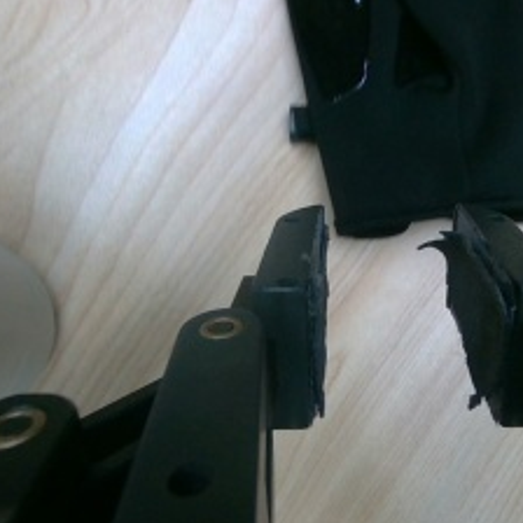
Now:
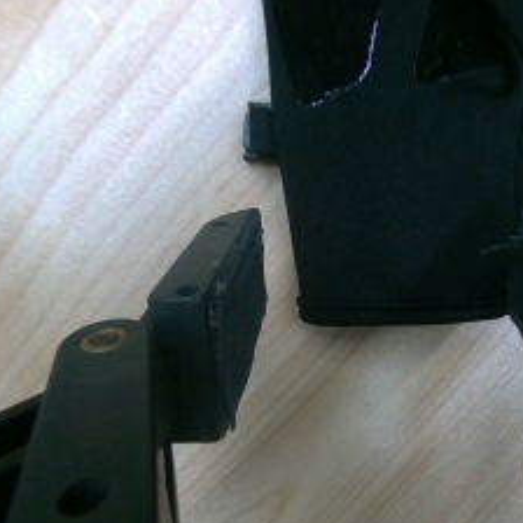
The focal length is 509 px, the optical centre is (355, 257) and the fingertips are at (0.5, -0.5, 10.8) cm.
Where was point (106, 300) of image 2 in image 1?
[210, 241]
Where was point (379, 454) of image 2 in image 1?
[398, 325]
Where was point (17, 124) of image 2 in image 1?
[143, 132]
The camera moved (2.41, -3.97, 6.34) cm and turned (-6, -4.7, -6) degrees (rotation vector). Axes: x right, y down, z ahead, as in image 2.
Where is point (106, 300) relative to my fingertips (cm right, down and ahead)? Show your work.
Match in image 1: (210, 241)
Lens distortion: small
Corrected for the turn = (210, 241) rotated by (6, 4.7, 6) degrees = (258, 175)
Disparity in x = 258 - 106 = 152 px
Pixels from centre = 258 - 355 = -97 px
Depth = (focal length × move right - pixels from centre × move ahead) / disparity = (509 × 2.41 - (-97) × 6.34) / 152 = (1226.69 - (-614.98)) / 152 = 1841.67 / 152 = 12.1 cm
Right of the camera = (x - centre x) × depth / focal length = (106 - 355) × 12.1 / 509 = -5.9 cm
Down from the camera = (y - centre y) × depth / focal length = (300 - 257) × 12.1 / 509 = 1.0 cm
Offset = (right, down, depth) - fingertips = (-5.9, 1.0, 12.1) - (0.5, -0.5, 10.8) = (-6.4, 1.5, 1.3) cm
Is that point where the fingertips would close? no
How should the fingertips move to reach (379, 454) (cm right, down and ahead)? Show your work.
Match in image 1: (398, 325)
Lens distortion: small
Corrected for the turn = (398, 325) rotated by (6, 4.7, 6) degrees = (435, 278)
Disparity in y = 278 - 454 = -176 px
Pixels from centre = 278 - 257 = 21 px
Depth = (focal length × move down - pixels from centre × move ahead) / disparity = (509 × (-3.97) - 21 × 6.34) / (-176) = (-2020.73 - 133.14) / (-176) = -2153.87 / (-176) = 12.2 cm
Right of the camera = (x - centre x) × depth / focal length = (379 - 355) × 12.2 / 509 = 0.6 cm
Down from the camera = (y - centre y) × depth / focal length = (454 - 257) × 12.2 / 509 = 4.7 cm
Offset = (right, down, depth) - fingertips = (0.6, 4.7, 12.2) - (0.5, -0.5, 10.8) = (0.1, 5.2, 1.4) cm
Is that point where the fingertips would close? no
